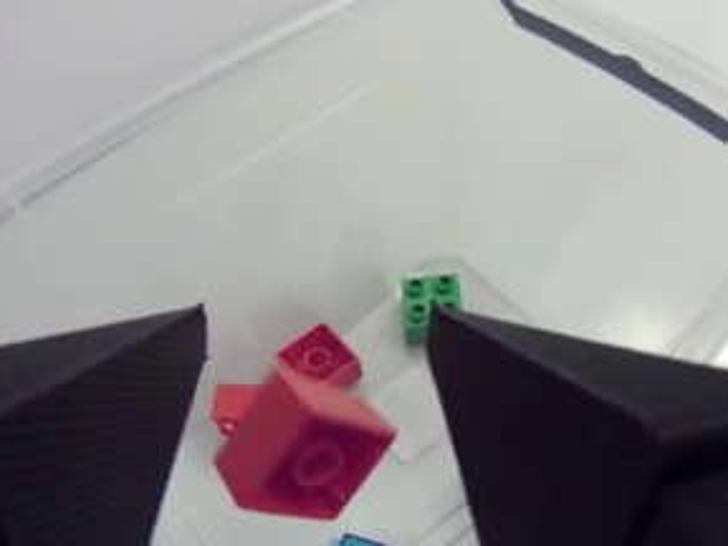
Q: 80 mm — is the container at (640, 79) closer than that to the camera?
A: no
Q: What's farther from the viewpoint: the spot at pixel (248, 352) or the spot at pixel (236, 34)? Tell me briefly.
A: It would be the spot at pixel (236, 34).
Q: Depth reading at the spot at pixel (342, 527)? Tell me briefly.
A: Somewhere near 263 mm.
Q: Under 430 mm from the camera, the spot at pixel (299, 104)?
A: yes
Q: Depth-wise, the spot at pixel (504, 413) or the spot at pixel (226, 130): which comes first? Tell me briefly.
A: It looks like the spot at pixel (504, 413) is nearer.
